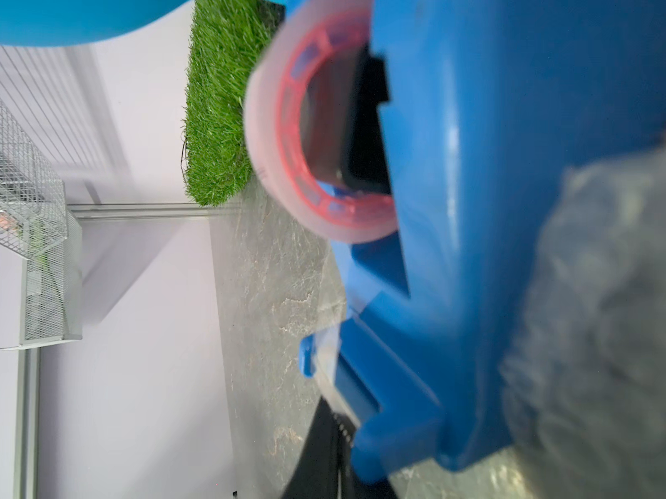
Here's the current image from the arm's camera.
Comparing the point at column 13, row 98 and the point at column 267, row 20, the smaller distance from the camera belongs to the point at column 267, row 20.
Of the point at column 117, row 126 and the point at column 46, row 252, the one nearer the lens is the point at column 117, row 126.
The depth of the point at column 18, row 79 is 37 cm.
Seen from the camera, the point at column 132, row 482 lies at a depth of 65 cm.
